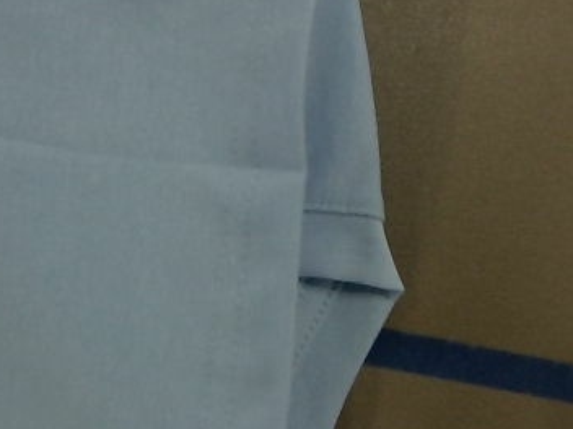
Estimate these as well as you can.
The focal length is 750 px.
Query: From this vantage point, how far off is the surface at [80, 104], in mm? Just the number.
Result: 186
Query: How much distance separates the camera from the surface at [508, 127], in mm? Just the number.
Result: 198
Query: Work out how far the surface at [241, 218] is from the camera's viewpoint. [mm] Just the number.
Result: 188
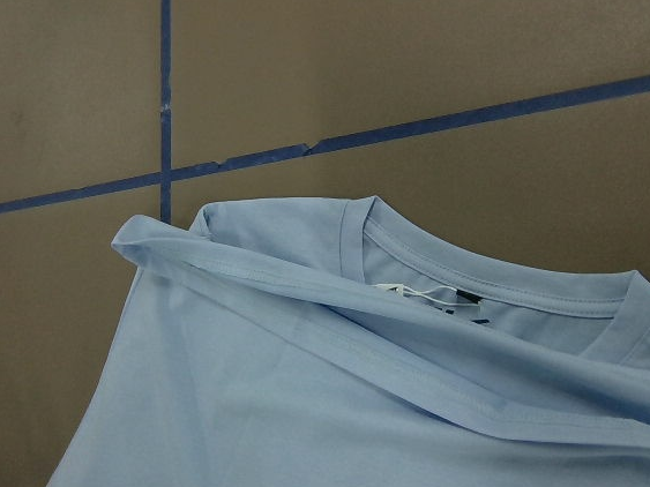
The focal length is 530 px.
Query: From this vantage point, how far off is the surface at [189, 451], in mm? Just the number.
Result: 382
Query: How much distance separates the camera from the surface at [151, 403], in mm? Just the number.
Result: 401
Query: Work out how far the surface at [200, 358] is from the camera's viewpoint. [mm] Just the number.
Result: 392
